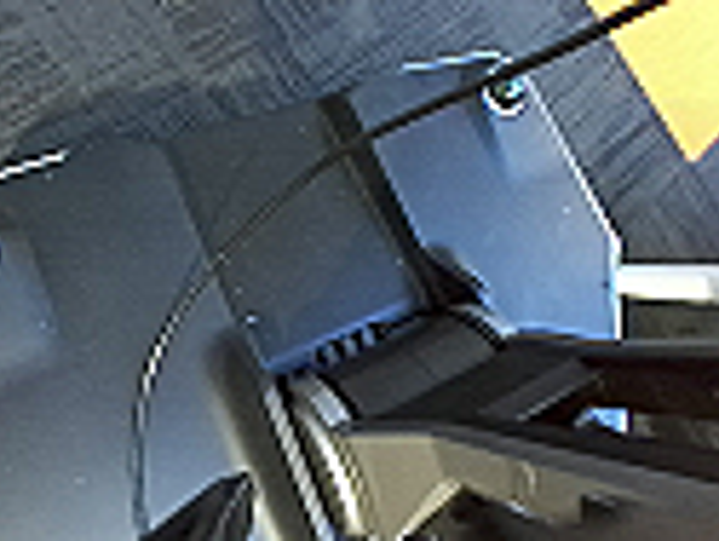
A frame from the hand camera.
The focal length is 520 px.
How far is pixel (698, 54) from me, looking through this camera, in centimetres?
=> Approx. 115.2 cm
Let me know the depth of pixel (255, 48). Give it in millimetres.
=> Approx. 764 mm
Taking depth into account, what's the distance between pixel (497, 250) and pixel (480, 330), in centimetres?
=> Approx. 16.2 cm
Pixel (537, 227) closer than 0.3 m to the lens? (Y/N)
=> N
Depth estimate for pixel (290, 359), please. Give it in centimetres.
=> Approx. 44.4 cm
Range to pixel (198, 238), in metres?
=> Approx. 0.422 m
